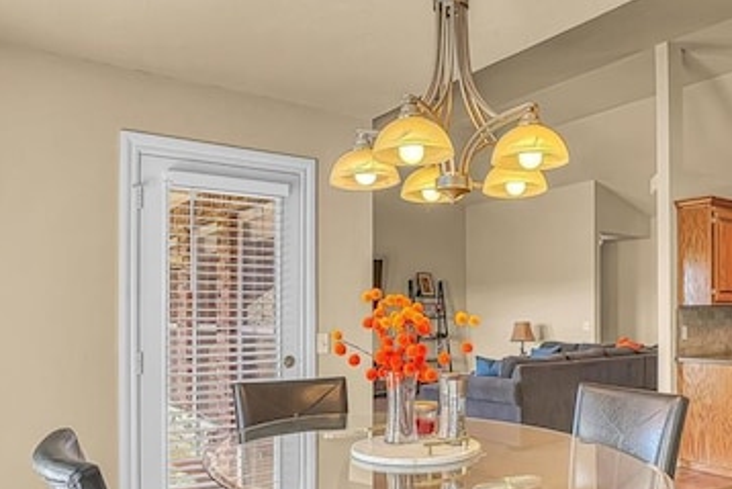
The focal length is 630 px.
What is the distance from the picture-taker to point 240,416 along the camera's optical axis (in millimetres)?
2776

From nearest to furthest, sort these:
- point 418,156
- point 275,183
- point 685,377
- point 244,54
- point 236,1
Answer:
point 418,156, point 236,1, point 244,54, point 275,183, point 685,377

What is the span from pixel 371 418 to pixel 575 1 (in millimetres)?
1982

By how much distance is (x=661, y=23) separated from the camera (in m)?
4.55

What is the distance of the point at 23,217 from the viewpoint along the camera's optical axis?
318 centimetres

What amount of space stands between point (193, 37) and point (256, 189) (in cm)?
90

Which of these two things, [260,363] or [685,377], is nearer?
[260,363]

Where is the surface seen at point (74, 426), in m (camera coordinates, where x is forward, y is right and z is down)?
(3.18, -1.35, 0.88)

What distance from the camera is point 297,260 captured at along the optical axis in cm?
375

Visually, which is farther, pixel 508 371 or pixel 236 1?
pixel 508 371

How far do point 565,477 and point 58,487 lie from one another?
1251 mm

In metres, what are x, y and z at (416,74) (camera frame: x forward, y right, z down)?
(3.33, 0.27, -0.85)

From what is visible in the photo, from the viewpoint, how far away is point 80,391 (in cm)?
320

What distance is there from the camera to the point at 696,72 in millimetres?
5492

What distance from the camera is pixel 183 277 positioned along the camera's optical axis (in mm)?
3472

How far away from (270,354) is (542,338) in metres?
6.06

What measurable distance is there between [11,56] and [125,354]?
1.42 m

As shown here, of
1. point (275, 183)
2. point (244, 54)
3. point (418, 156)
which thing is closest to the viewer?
point (418, 156)

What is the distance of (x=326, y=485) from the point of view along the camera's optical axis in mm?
1727

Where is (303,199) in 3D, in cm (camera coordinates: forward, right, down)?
(382, -33, -24)

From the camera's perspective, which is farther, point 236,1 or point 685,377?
point 685,377

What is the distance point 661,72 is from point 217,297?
3839 millimetres

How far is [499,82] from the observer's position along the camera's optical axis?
5.92 m
